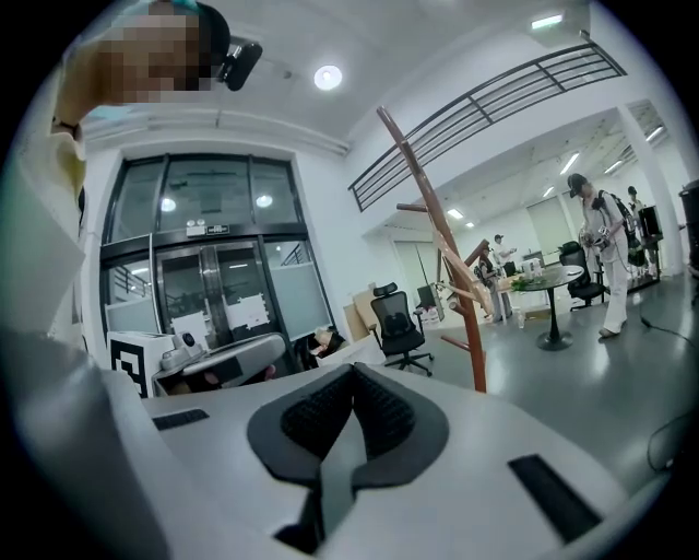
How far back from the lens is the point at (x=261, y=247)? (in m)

roughly 2.618 meters

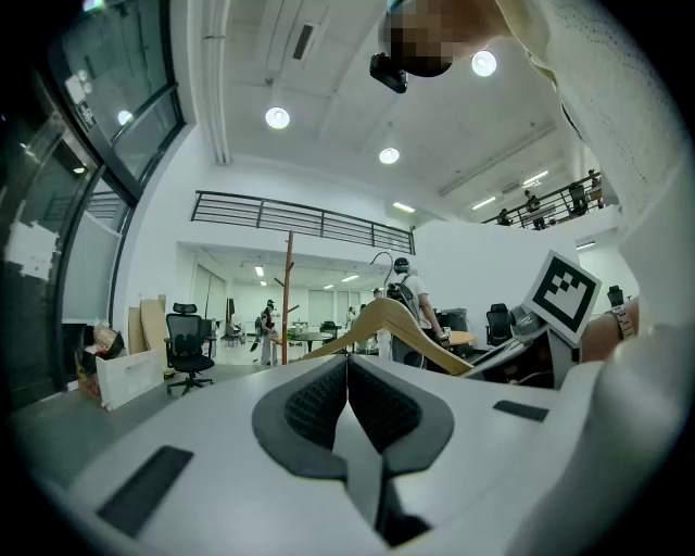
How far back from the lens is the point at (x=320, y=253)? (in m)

roughly 3.997 meters

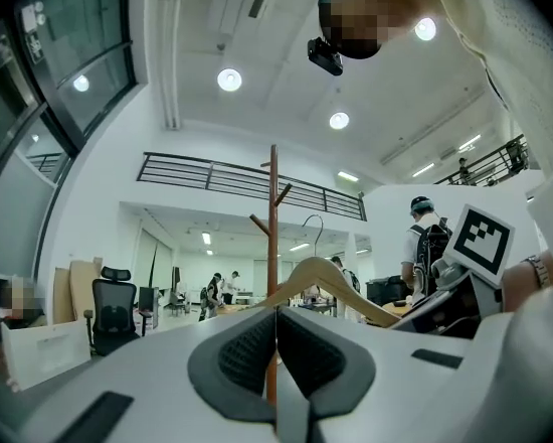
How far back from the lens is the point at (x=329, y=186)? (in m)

roughly 4.986 meters

